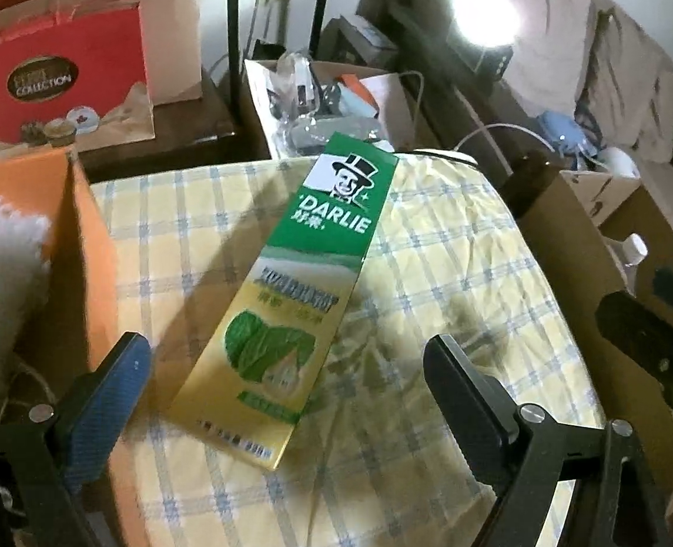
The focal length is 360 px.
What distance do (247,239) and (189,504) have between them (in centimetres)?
18.1

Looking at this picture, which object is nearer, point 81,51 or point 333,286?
point 333,286

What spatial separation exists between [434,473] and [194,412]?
15.0cm

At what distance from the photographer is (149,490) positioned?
155 mm

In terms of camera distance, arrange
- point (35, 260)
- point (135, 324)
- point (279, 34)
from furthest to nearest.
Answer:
point (279, 34) > point (135, 324) > point (35, 260)

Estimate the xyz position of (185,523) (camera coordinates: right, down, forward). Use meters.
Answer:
(-0.075, 0.141, 0.152)

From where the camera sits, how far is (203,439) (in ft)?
0.47

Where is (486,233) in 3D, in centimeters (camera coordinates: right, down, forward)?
(13.9, -3.4, 31.2)

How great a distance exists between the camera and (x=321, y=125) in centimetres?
51.8

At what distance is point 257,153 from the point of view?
21.55 inches

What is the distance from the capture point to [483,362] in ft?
0.81

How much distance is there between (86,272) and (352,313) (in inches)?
6.58

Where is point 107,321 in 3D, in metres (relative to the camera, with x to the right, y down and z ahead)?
(-0.114, 0.027, 0.155)

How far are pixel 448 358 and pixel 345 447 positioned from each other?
12.6 centimetres

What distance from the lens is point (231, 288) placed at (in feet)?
0.76

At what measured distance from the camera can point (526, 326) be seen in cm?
27.1

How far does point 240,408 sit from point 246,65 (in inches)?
23.61

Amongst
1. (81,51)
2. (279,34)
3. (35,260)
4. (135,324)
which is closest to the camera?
(35,260)

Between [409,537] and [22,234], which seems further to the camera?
[409,537]

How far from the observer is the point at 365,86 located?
0.67m

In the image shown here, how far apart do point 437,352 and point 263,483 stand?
135 millimetres

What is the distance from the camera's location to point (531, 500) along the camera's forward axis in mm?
50
